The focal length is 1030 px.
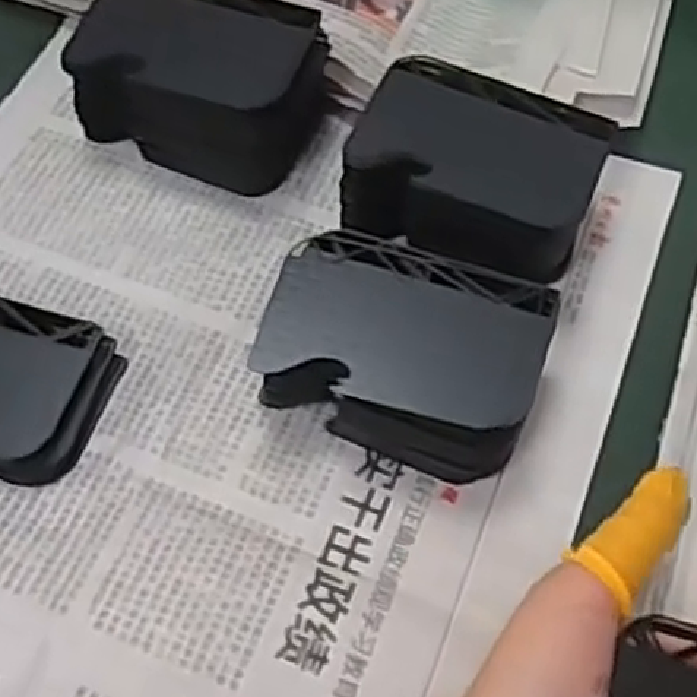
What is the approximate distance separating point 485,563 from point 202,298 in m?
0.139

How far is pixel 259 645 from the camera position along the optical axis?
1.066 ft

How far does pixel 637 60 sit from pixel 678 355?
0.412 ft

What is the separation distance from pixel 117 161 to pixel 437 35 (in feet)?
0.467

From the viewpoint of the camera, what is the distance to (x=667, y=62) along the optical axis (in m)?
0.429

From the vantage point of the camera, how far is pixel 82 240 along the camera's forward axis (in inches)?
15.41

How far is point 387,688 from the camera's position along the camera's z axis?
321mm

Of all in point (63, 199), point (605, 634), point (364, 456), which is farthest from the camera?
point (63, 199)

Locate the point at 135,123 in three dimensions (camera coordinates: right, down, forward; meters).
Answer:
(-0.082, -0.086, 0.387)

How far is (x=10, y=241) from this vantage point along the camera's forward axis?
391 millimetres

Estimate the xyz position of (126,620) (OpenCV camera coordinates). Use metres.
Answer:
(-0.069, 0.084, 0.328)

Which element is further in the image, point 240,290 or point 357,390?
point 240,290

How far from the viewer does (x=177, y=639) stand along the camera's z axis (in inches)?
12.86

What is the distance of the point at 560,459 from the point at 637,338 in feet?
0.186

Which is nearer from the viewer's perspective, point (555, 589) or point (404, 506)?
point (555, 589)

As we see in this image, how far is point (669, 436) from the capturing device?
0.360 meters

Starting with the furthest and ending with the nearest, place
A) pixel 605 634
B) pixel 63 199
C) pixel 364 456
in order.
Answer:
pixel 63 199 > pixel 364 456 > pixel 605 634

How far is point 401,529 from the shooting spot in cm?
34.5

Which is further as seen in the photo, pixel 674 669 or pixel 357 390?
pixel 357 390

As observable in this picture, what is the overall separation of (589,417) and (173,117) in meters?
0.186

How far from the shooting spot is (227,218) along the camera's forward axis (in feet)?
1.304

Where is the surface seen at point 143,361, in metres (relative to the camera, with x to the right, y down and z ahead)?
(-0.074, 0.004, 0.372)

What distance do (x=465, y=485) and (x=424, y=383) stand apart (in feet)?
0.165
